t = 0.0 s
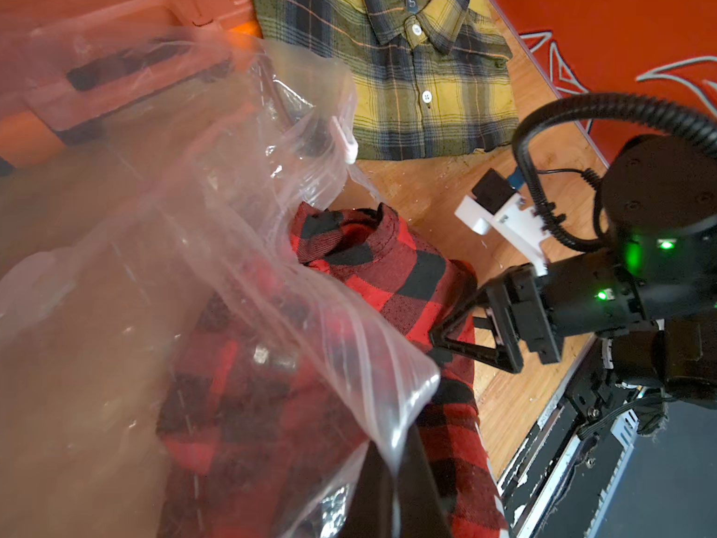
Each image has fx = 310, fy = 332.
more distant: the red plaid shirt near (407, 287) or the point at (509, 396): the point at (509, 396)
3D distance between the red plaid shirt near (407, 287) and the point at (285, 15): 26 cm
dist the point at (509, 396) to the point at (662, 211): 26 cm
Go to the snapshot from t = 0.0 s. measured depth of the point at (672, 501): 37 cm
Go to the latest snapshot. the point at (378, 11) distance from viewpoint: 35 cm
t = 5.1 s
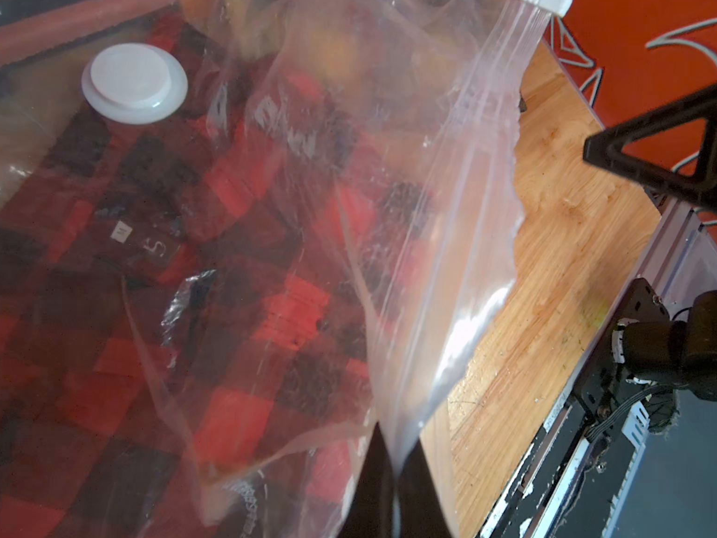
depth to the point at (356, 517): 6 cm
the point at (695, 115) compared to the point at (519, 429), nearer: the point at (695, 115)
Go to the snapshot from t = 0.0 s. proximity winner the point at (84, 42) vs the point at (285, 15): the point at (84, 42)
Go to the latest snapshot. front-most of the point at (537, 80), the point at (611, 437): the point at (611, 437)
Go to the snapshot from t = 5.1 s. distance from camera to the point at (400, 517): 7 cm
